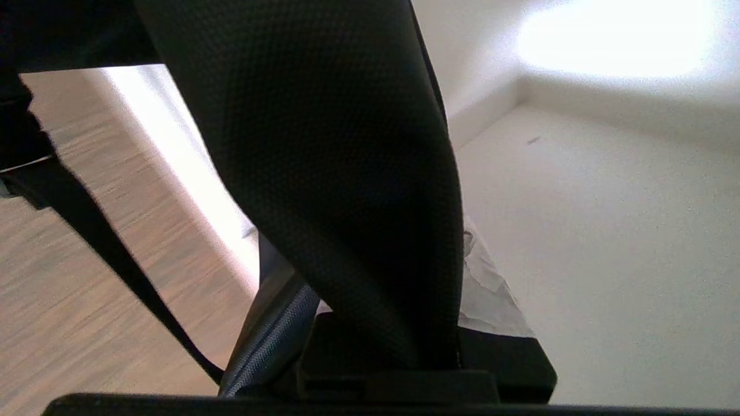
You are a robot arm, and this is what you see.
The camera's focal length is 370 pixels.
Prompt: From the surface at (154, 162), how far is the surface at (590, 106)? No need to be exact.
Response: 0.63 m or so.

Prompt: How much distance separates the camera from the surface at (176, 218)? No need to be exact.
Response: Around 0.47 m.

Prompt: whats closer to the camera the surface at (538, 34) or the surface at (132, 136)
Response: The surface at (132, 136) is the nearer one.

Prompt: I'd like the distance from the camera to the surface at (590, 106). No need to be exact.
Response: Estimated at 0.58 m.

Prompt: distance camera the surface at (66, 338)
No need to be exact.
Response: It's roughly 0.45 m from the lens.

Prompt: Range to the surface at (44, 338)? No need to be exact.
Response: It's roughly 0.44 m from the lens.

